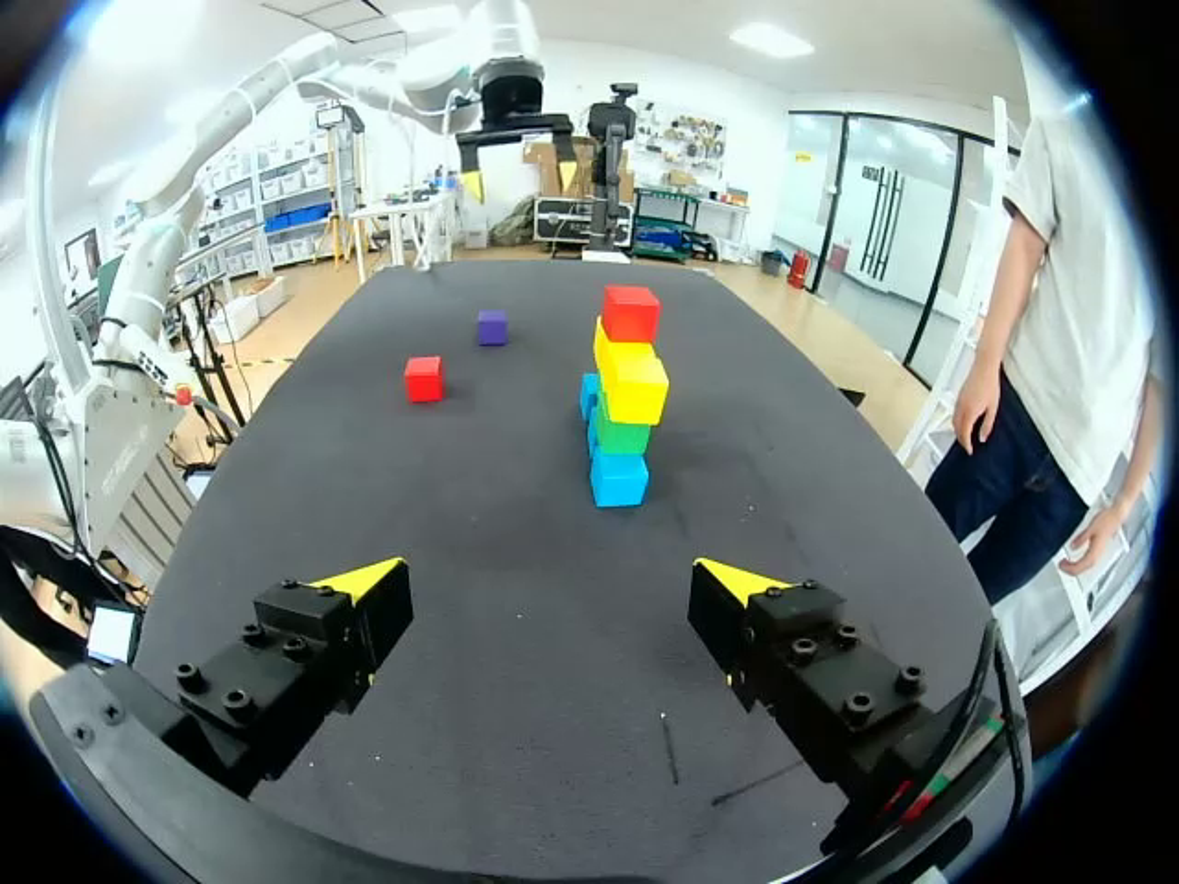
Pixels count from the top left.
Input: How wide is the blue cube at pixel 619,477 where the fingers would close on it?
Output: 3.5 centimetres.
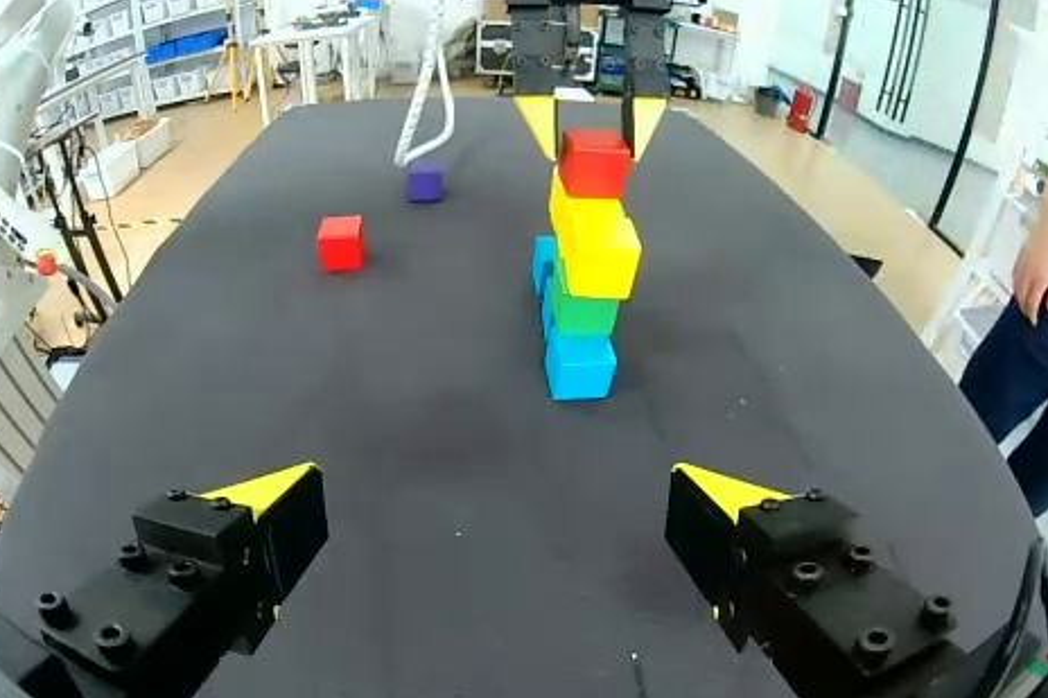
Input: How wide is the red cube at pixel 597,161 where the fingers would close on it?
Output: 3.7 centimetres.
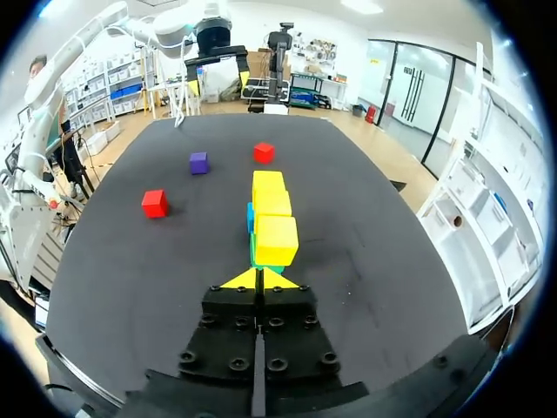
Input: How wide is the yellow cube at pixel 277,235 where the fingers would close on it?
Output: 3.0 centimetres.
